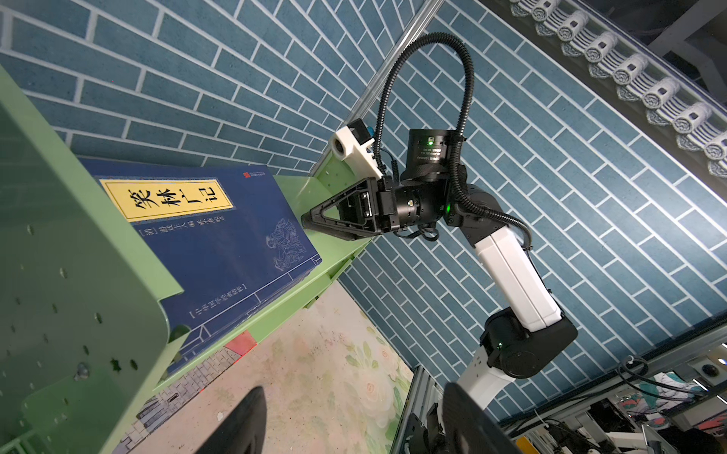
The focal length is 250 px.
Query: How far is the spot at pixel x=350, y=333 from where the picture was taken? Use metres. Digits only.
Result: 0.767
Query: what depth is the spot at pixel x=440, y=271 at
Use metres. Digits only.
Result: 0.822
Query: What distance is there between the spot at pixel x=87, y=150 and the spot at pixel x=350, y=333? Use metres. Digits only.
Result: 0.672
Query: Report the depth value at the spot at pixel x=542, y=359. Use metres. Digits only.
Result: 0.371
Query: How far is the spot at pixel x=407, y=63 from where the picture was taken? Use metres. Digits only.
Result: 0.765
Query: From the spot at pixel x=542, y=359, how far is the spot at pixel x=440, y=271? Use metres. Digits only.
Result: 0.458
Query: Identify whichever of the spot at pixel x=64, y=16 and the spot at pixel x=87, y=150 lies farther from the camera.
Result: spot at pixel x=87, y=150
